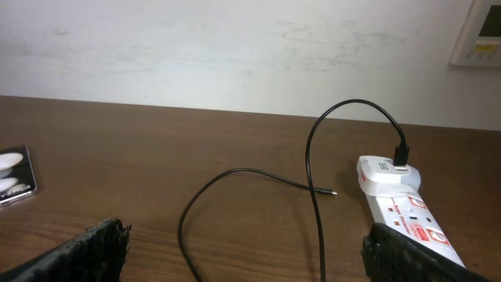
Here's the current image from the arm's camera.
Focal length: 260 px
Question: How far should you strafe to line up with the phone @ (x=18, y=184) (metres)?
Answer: 0.339 metres to the left.

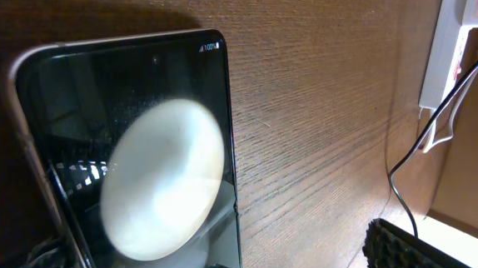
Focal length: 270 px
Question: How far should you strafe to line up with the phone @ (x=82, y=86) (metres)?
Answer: 0.042 metres to the left.

